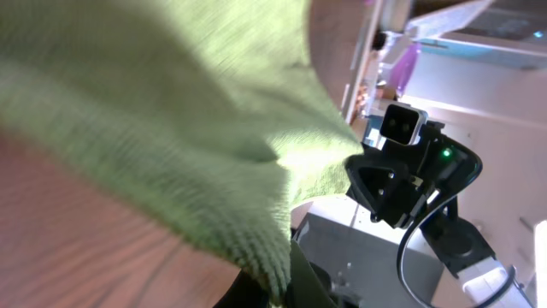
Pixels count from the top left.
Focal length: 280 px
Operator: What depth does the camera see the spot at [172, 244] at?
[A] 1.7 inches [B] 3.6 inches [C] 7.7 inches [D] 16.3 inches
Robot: C
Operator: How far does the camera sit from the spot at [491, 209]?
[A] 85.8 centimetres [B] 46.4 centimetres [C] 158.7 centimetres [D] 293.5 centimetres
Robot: D
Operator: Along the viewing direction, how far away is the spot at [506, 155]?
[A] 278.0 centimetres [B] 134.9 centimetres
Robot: A
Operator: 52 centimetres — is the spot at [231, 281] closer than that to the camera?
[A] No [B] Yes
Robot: B
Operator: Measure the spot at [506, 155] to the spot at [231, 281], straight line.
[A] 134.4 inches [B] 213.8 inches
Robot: A
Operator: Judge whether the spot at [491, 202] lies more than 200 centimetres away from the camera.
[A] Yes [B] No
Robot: A
